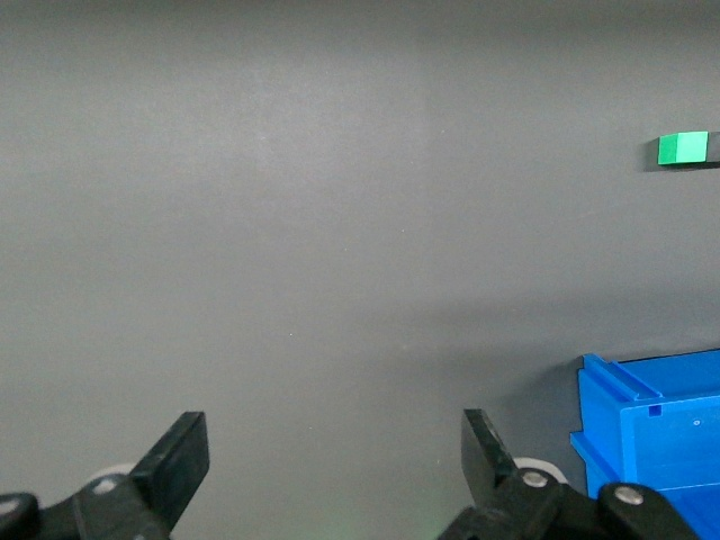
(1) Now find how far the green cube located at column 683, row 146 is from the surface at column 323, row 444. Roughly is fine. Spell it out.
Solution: six hundred eleven millimetres
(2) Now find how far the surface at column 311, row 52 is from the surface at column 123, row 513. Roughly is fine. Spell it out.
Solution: five hundred fifty-eight millimetres
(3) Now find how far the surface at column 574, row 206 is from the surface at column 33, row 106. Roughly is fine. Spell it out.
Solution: seven hundred nineteen millimetres
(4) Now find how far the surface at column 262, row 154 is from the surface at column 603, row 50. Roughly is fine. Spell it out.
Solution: four hundred forty-four millimetres
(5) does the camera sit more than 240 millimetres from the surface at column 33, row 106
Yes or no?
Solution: yes
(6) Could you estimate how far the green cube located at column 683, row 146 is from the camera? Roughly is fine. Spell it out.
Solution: five hundred nineteen millimetres
